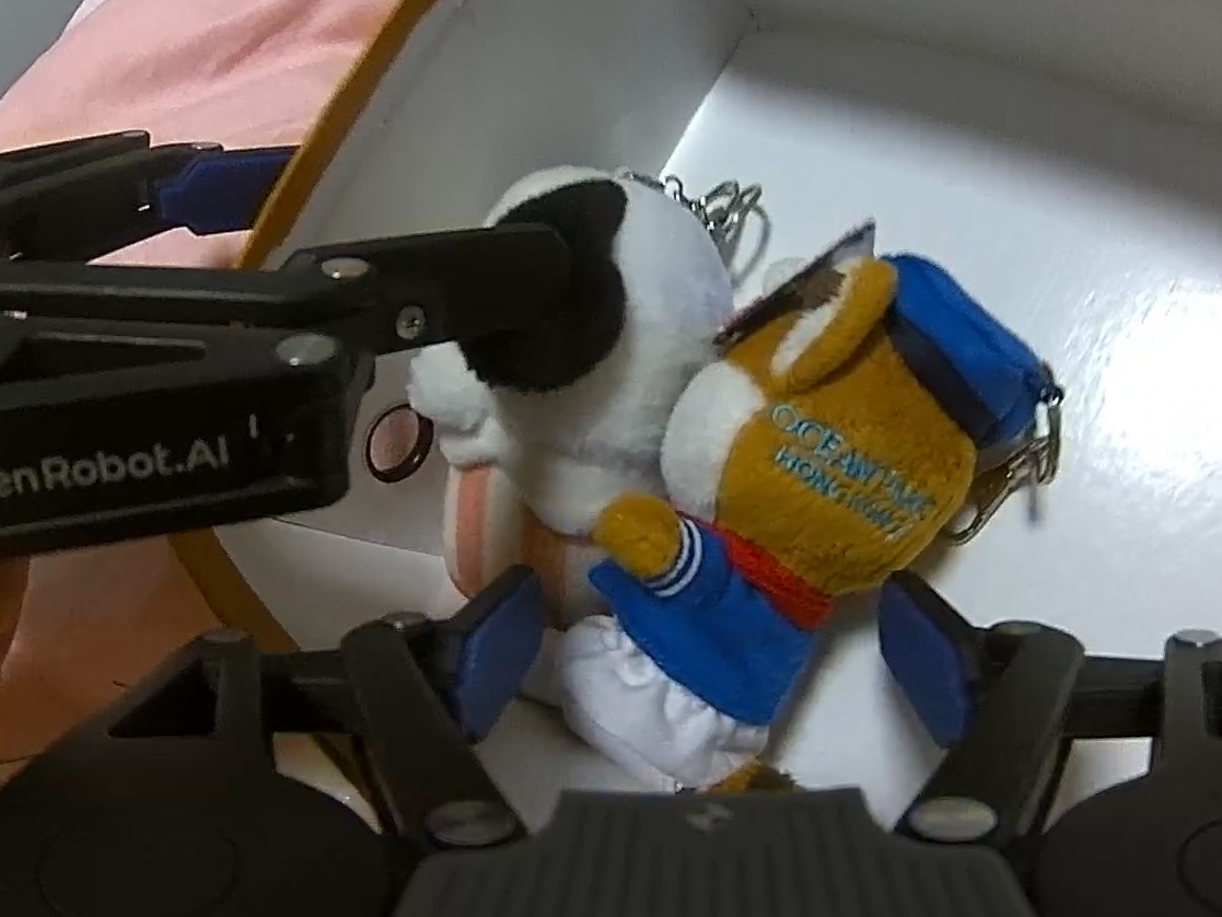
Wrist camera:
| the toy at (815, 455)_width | 4.9 cm |
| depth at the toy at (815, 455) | 14.0 cm |
